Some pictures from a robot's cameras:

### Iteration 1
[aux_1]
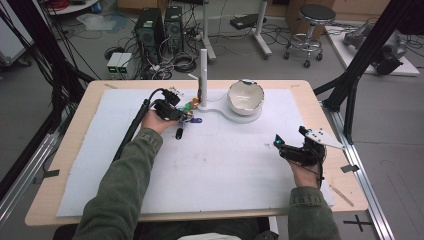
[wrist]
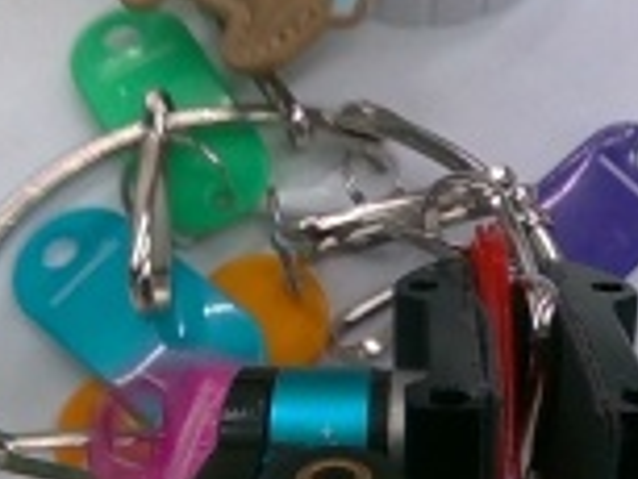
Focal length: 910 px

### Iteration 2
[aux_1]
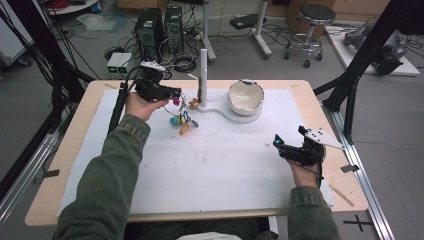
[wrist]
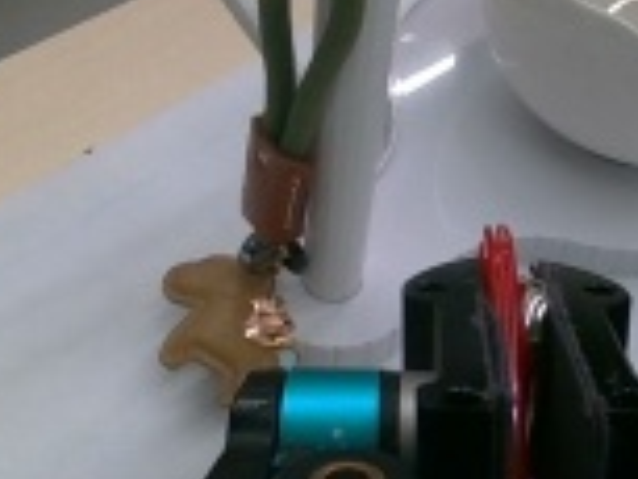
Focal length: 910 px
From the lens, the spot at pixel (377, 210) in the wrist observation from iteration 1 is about 14 cm away.

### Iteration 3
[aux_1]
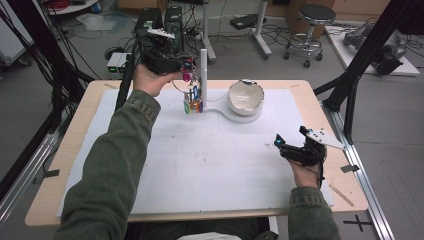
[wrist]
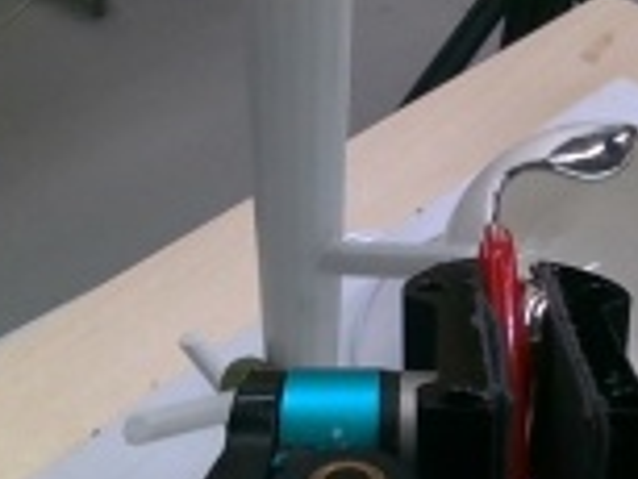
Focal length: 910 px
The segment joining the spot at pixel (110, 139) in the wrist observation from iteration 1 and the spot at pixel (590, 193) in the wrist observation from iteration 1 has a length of 8 cm.
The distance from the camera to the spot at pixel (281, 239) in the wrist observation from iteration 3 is 20 cm.
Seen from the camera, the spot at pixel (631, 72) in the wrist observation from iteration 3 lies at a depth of 62 cm.
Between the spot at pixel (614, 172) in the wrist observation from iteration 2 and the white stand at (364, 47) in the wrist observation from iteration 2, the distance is 16 cm.
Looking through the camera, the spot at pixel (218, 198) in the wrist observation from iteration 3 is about 140 cm away.
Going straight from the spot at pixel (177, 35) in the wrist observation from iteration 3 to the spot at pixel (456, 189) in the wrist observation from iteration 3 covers 127 cm.
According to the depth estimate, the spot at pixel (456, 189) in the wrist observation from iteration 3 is 50 cm from the camera.
